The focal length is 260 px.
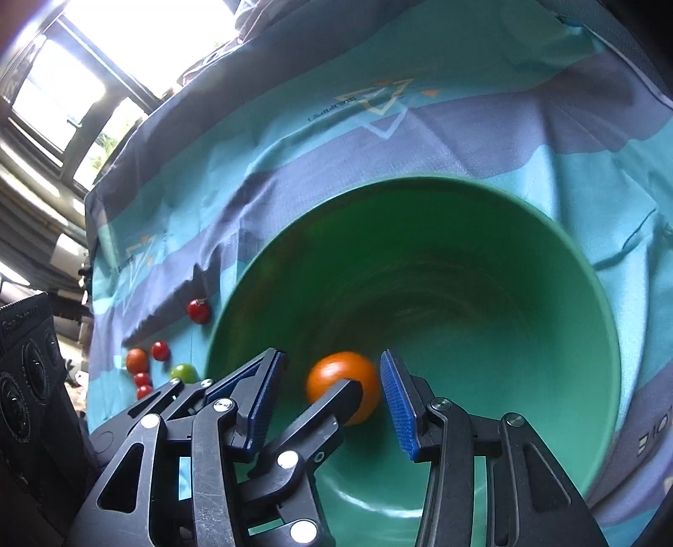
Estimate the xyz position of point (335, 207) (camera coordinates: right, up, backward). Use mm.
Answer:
(0, 46, -141)

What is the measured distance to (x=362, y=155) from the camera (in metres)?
0.27

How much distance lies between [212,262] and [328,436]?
23.5 centimetres

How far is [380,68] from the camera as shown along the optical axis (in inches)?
12.93

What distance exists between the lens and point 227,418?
0.07 meters

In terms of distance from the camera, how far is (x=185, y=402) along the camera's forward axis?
4.08 inches

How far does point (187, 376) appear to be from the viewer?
8.77 inches

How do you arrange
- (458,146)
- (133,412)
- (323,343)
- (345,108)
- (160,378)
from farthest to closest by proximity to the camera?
(345,108), (160,378), (458,146), (323,343), (133,412)

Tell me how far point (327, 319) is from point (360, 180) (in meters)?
0.15

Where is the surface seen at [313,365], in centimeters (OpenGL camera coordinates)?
(-1.6, -5.5, -18.0)

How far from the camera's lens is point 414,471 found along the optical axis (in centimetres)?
12.5

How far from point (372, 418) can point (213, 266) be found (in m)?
0.22

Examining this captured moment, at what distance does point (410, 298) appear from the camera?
169mm

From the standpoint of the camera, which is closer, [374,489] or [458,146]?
[374,489]

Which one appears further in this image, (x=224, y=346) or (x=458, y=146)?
(x=458, y=146)

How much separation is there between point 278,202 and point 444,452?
0.976 ft

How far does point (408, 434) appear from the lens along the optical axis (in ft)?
0.23
